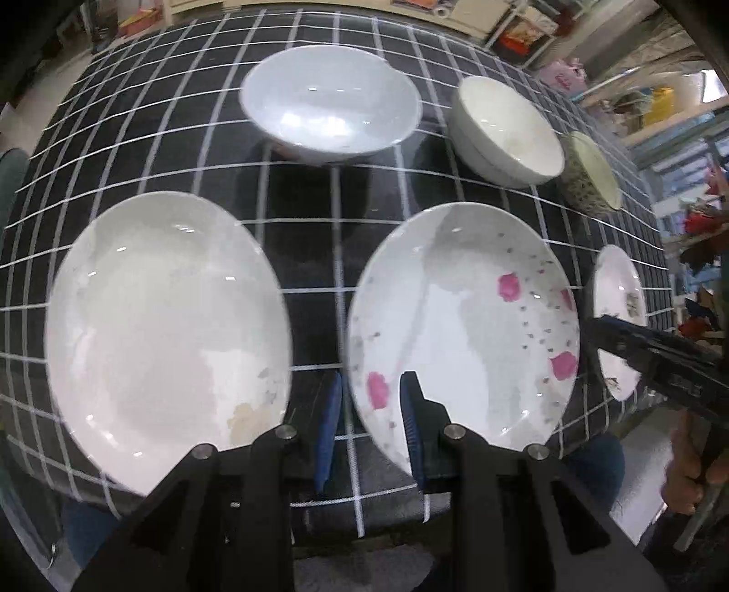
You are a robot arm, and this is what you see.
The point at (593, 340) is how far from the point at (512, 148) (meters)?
0.199 meters
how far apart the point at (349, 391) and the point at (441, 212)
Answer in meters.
0.125 meters
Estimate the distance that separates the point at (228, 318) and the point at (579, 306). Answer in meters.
0.323 meters
